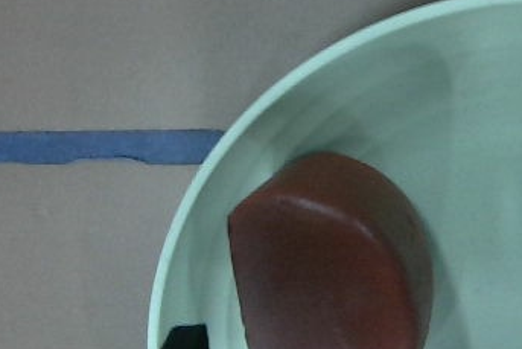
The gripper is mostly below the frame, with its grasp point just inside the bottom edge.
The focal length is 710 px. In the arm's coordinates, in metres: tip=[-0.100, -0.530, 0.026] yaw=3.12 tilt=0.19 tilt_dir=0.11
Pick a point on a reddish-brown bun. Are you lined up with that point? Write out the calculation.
Reddish-brown bun: at (327, 308)
Going straight down, the gripper lands at: (416, 343)
Error right in the picture: about -0.018 m
Error up in the picture: about 0.011 m
Picture right, in the arm's axes = (cos(yaw), sin(yaw)) = (cos(3.12), sin(3.12)) = (-1.000, 0.022)
Picture up, in the arm's axes = (-sin(yaw), cos(yaw)) = (-0.022, -1.000)
Move = error right * picture right + error up * picture up = -0.018 * (-1.000, 0.022) + 0.011 * (-0.022, -1.000) = (0.018, -0.011) m
Goal = tip + move = (-0.100, -0.530) + (0.018, -0.011) = (-0.082, -0.541) m
Distance to move = sqrt(0.018^2 + (-0.011)^2) = 0.021 m
Lined up (within 0.02 m)? 0.021 >= 0.02, so no
